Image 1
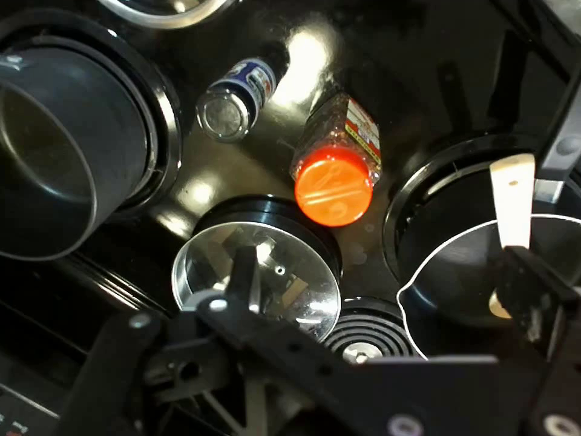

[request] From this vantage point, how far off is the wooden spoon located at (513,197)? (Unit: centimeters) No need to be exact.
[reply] 31
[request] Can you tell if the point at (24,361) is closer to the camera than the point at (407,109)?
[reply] no
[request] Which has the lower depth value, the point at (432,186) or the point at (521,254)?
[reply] point at (521,254)
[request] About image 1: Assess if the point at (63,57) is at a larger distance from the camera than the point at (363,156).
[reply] yes
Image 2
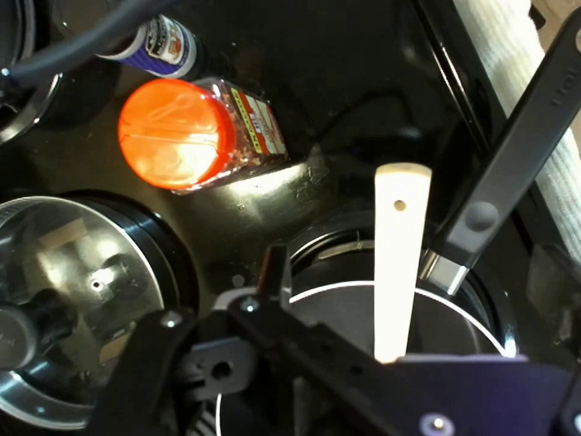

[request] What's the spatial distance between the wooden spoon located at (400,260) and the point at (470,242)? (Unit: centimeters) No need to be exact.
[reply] 7
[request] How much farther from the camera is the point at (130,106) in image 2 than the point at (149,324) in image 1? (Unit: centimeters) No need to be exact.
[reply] 13
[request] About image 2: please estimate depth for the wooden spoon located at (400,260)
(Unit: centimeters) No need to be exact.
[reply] 23
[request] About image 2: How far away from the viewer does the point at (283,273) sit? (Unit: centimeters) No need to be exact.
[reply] 14
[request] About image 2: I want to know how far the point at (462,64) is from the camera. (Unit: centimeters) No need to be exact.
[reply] 33
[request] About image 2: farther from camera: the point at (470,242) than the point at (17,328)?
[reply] no
